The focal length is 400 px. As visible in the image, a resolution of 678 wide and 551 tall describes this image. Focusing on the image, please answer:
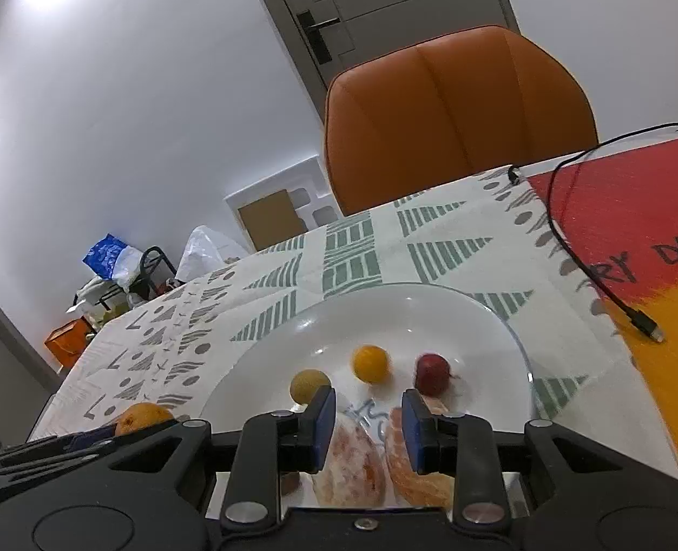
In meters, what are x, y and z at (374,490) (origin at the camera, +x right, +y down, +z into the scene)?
(0.016, 0.106, 0.179)

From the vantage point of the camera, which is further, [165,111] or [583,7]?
[165,111]

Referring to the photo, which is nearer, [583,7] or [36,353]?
[583,7]

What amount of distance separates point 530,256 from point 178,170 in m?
1.725

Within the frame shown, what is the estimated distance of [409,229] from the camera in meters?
0.401

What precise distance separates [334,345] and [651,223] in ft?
0.918

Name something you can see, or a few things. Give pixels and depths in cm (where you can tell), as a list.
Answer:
- white plate (268, 365): 28.0 cm
- red fruit (431, 373): 21.5 cm
- greenish fruit (309, 384)
- yellow fruit (370, 362): 24.6 cm

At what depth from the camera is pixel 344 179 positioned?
63.0 cm

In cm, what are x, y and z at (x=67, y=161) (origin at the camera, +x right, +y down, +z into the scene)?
(-138.7, -59.8, 165.8)

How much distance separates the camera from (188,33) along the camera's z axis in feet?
4.478

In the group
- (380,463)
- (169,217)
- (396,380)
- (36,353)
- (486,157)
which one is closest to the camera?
(380,463)

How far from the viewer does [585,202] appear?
1.058ft

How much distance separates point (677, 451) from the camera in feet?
0.400

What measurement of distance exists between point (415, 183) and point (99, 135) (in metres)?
1.666

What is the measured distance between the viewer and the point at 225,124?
158.1 centimetres

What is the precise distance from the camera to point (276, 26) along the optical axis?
1.351 metres

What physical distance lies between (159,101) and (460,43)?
4.540 feet

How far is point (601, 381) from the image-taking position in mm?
177
